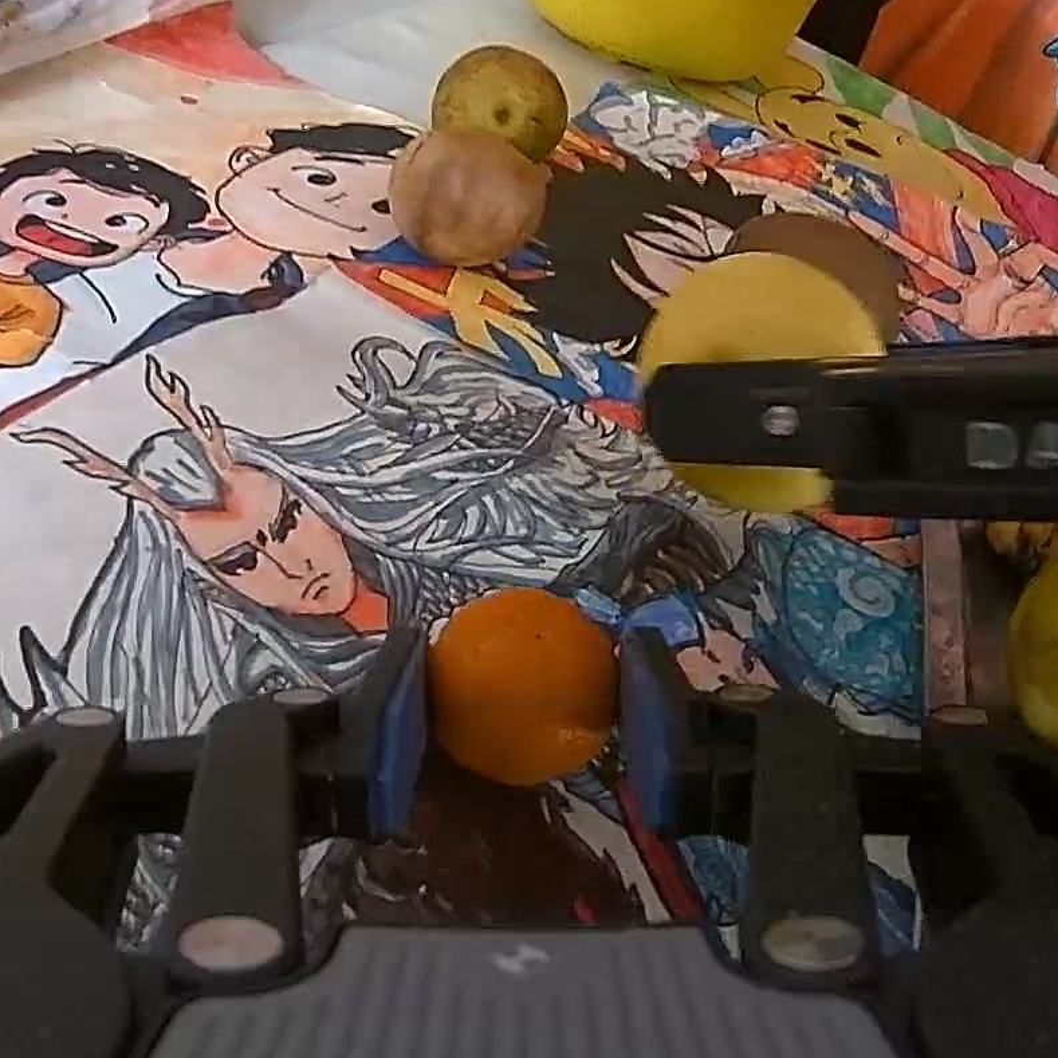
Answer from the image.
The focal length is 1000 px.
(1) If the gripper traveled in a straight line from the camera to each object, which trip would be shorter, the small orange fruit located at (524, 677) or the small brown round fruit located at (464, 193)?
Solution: The small orange fruit
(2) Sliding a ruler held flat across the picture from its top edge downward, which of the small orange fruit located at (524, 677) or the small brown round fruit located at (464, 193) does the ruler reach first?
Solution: The small brown round fruit
